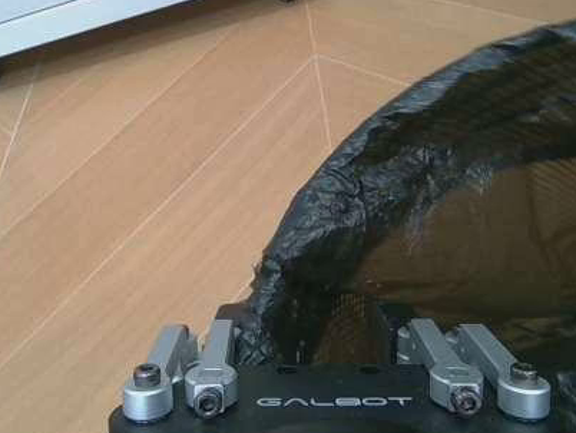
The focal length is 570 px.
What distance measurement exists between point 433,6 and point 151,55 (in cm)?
37.0

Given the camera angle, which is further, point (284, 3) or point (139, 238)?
point (284, 3)

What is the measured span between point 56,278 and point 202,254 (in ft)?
0.504

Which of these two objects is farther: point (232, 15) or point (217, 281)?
point (232, 15)

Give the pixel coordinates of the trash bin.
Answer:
(572, 265)

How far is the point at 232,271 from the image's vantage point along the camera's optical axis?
51.3 cm

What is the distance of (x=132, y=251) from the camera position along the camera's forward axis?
558 mm

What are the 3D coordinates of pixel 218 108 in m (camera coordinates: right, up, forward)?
(-0.081, 0.126, 0.651)

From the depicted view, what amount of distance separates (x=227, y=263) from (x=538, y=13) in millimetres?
433

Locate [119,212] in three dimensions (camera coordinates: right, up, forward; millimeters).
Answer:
(-177, 4, 593)

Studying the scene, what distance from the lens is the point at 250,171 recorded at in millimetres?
581

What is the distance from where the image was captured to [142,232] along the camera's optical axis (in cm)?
56.9

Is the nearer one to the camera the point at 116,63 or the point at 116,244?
the point at 116,244

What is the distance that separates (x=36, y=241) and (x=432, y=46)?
0.480 m

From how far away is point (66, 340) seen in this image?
515 millimetres

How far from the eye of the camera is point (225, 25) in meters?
0.745

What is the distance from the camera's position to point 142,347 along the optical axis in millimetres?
492

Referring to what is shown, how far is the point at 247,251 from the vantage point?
1.713 ft
